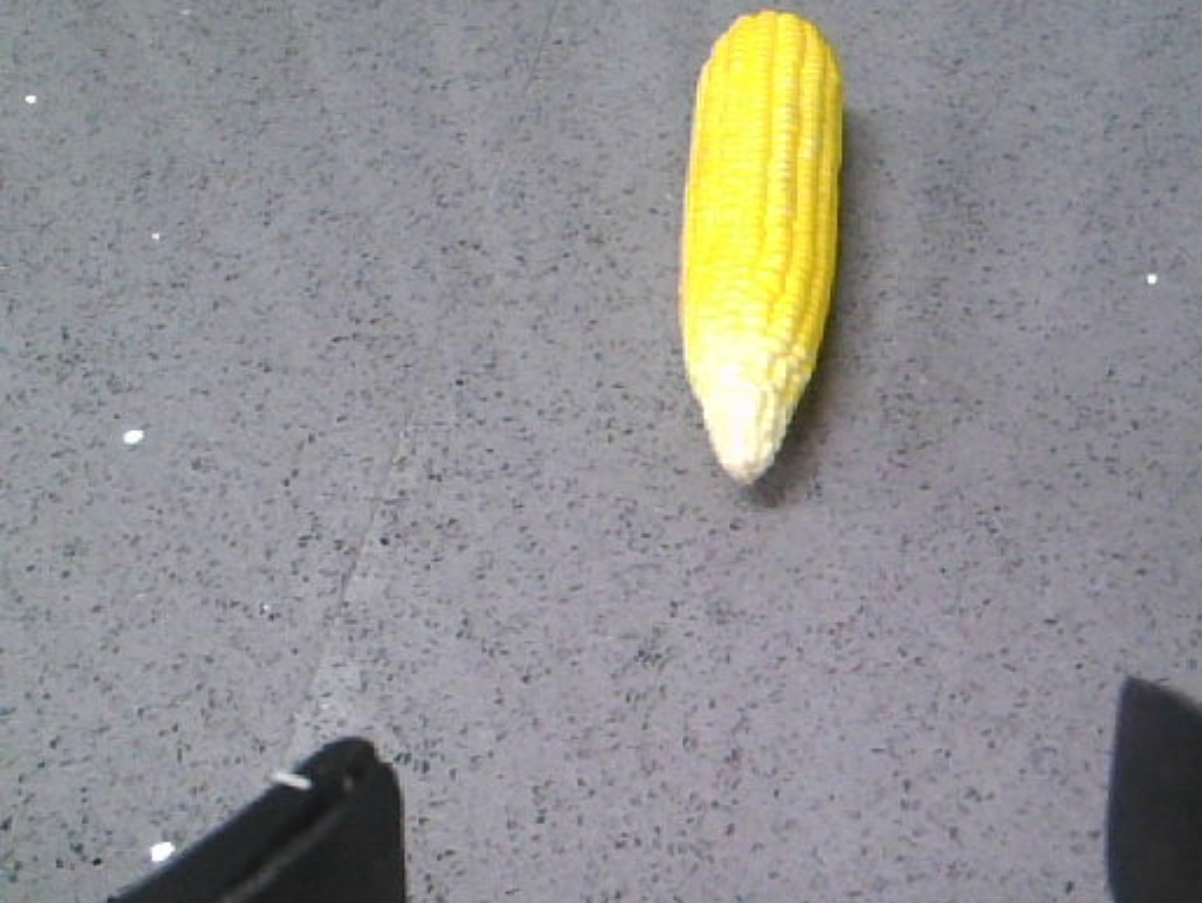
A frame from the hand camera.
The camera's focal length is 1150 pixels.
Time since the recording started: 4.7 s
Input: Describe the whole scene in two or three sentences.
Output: A yellow ear of corn with a pale, tapered tip lies on a gray speckled surface. Two dark gripper fingers reach in at the bottom left and bottom right, and a few small white specks dot the surface.
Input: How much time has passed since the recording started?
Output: 4.7 s have passed since the recording started.
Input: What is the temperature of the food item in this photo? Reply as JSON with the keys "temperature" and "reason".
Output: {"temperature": null, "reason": "A photo can't show how warm or cold the item is, so I can't tell."}
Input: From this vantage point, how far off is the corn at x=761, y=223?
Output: 33 cm.
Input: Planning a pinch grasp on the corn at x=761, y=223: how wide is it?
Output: 5 cm.
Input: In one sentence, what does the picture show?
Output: The picture shows an ear of corn lying on a speckled gray surface, with dark gripper fingers at the lower edges.
